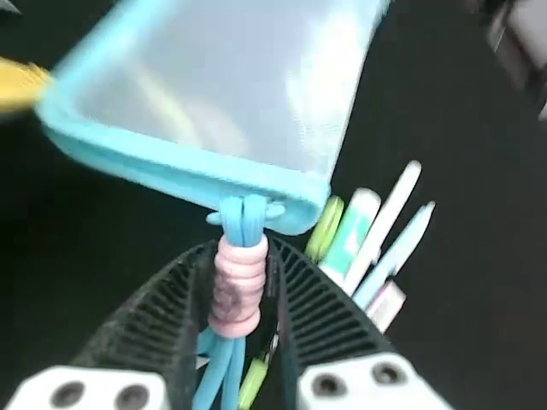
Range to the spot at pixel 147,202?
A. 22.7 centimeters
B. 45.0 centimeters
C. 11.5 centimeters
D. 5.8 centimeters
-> A.
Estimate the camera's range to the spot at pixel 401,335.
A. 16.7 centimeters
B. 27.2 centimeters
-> B.
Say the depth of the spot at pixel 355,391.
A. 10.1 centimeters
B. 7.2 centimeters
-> B.
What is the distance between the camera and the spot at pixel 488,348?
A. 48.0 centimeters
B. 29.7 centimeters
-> B.
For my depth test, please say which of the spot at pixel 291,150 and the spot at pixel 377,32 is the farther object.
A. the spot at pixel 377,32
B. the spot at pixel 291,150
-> A.
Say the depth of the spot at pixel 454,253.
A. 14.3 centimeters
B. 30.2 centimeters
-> B.
